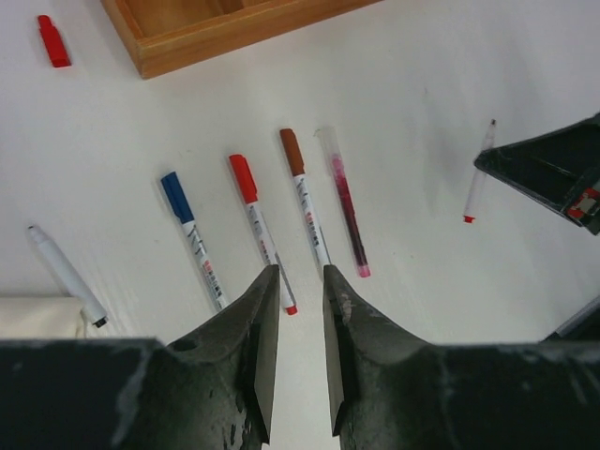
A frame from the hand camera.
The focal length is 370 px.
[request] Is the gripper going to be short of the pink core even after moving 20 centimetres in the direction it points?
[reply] no
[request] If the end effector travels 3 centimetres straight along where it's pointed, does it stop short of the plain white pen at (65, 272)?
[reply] yes
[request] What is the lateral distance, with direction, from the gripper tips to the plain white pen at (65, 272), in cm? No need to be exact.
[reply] 17 centimetres left
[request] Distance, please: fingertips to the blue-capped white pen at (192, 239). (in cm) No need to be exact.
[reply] approx. 16 centimetres
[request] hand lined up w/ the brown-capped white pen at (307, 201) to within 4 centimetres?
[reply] no
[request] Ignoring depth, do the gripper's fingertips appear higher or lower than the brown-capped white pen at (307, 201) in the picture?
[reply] lower
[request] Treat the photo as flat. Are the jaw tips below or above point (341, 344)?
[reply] above
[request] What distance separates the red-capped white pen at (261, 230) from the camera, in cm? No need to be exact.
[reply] approx. 30 centimetres
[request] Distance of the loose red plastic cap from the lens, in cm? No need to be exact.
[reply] approx. 26 centimetres
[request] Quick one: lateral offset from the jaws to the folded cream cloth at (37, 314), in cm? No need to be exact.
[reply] 17 centimetres left
